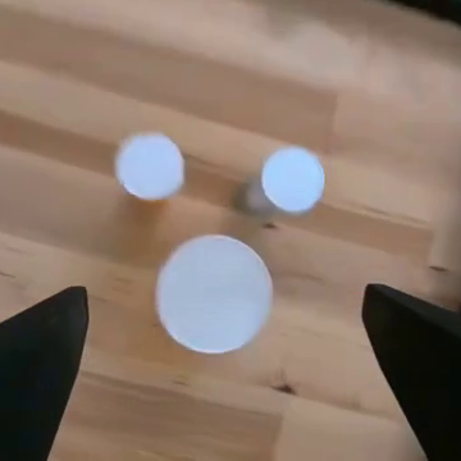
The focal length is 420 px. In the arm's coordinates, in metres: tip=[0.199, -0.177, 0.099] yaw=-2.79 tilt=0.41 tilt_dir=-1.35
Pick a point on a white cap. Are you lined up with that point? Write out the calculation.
White cap: pixel (213, 293)
Going straight down, the gripper lands at: (214, 286)
Error right in the picture ≈ -0.001 m
Error up in the picture ≈ -0.003 m
Picture right, in the arm's axes = (cos(yaw), sin(yaw)) = (cos(-2.79), sin(-2.79)) = (-0.939, -0.344)
Picture up, in the arm's axes = (-sin(yaw), cos(yaw)) = (0.344, -0.939)
Move = error right × picture right + error up × picture up = -0.001 × (-0.939, -0.344) + (-0.003) × (0.344, -0.939) = (0.000, 0.003) m
Target = tip + move = (0.199, -0.177) + (0.000, 0.003) = (0.199, -0.174) m
Distance to move = √(0.000² + 0.003²) = 0.003 m
Lined up (within 0.02 m)? 0.003 < 0.02, so yes
